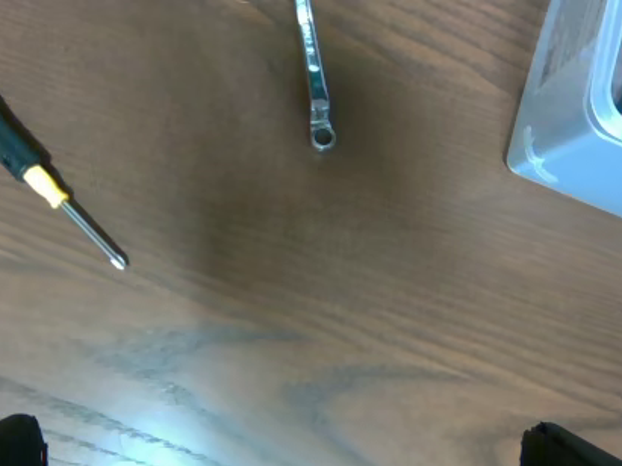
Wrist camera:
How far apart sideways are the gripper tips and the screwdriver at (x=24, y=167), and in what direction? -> 14.2 cm left, approximately.
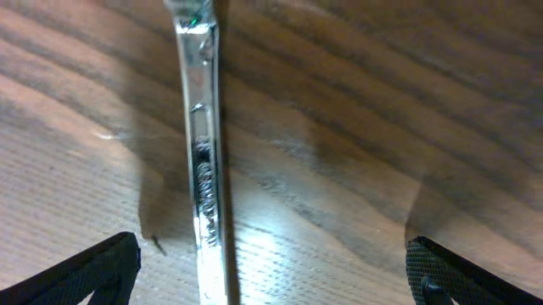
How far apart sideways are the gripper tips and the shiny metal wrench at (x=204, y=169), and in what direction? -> 2.1 cm left, approximately.
